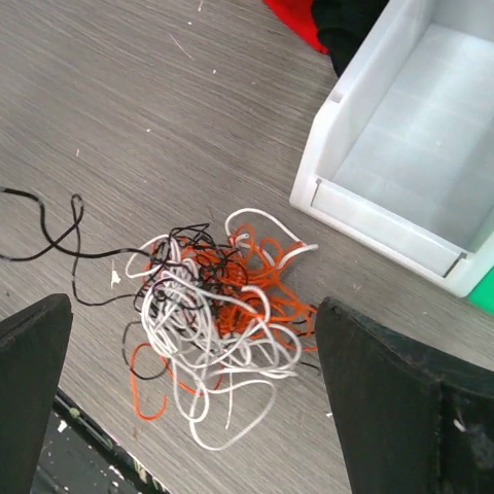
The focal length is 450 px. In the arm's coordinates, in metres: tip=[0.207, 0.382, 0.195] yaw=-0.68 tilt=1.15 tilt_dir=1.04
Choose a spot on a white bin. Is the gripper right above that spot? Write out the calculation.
White bin: pixel (478, 86)
Spot straight below the gripper: (271, 336)
Offset right in the image ≈ 0.148 m
Offset up in the image ≈ 0.164 m
Image right, in the arm's axes = (cos(yaw), sin(yaw)) = (cos(-0.68), sin(-0.68)) = (0.778, -0.629)
Image up, in the arm's axes = (-sin(yaw), cos(yaw)) = (0.629, 0.778)
Move = offset right × image right + offset up × image up = 0.148 × (0.778, -0.629) + 0.164 × (0.629, 0.778) = (0.218, 0.035) m
Target = tip + move = (0.207, 0.382) + (0.218, 0.035) = (0.425, 0.417) m
Distance to move = √(0.218² + 0.035²) = 0.221 m
Lined up (within 0.02 m)? 0.221 ≥ 0.02, so no
